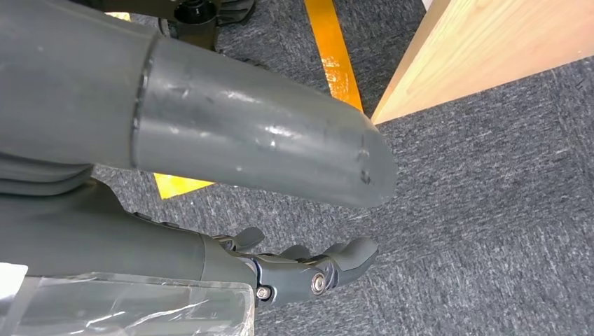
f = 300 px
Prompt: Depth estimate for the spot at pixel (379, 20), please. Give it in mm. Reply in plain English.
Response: The spot at pixel (379, 20) sits 672 mm from the camera.

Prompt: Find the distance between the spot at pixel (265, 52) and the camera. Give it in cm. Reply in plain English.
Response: The spot at pixel (265, 52) is at a depth of 70.2 cm.

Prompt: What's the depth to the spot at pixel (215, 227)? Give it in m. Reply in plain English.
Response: The spot at pixel (215, 227) lies at roughly 0.729 m from the camera.

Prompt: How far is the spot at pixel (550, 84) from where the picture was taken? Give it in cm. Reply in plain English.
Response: The camera sees the spot at pixel (550, 84) at a depth of 62.9 cm.

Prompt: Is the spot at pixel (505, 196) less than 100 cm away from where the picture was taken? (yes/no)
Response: yes

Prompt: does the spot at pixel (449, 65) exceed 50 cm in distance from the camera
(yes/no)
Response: no

